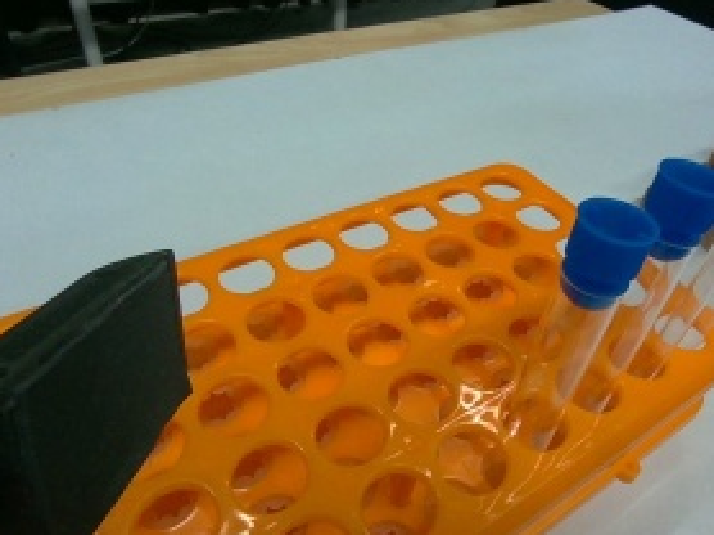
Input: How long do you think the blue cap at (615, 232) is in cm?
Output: 2.3 centimeters
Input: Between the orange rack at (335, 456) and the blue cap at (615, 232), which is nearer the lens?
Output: the blue cap
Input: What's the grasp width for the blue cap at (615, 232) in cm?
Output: 1.4 centimeters
